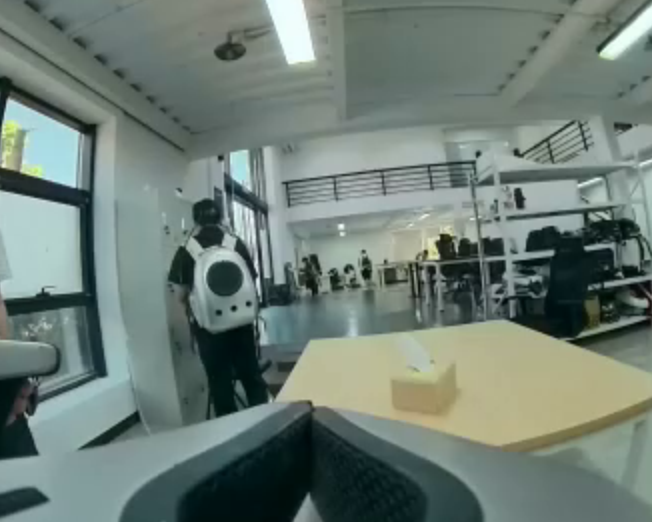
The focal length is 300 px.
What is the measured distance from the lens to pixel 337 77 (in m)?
2.272

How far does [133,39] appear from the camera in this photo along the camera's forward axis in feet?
5.206

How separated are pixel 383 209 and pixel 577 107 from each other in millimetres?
3063

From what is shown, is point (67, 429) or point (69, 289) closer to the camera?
point (67, 429)

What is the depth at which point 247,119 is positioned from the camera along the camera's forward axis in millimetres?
3073

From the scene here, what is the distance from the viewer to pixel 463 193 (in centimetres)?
470.2

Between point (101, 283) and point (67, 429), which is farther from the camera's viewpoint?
point (101, 283)

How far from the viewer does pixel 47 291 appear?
1.723 m

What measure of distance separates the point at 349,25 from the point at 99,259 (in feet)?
8.560

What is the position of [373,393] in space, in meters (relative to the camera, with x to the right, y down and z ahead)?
(0.134, 0.375, 0.814)

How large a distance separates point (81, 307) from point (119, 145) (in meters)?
1.365

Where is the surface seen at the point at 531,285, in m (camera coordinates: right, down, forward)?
(1.878, 0.223, 2.462)

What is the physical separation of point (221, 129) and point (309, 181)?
2.024 metres

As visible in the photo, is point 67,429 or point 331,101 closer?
point 67,429

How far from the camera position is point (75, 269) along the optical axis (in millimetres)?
1982

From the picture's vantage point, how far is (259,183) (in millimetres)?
4635

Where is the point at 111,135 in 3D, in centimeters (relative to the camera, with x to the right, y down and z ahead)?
(-177.5, -104.1, 207.4)

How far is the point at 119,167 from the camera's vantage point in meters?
2.129

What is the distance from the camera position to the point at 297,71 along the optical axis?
2.337 meters

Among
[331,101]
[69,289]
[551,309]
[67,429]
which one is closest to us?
[67,429]

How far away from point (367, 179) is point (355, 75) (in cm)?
235.5

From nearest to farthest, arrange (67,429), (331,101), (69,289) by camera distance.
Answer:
(67,429), (69,289), (331,101)

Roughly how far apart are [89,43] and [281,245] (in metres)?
3.592
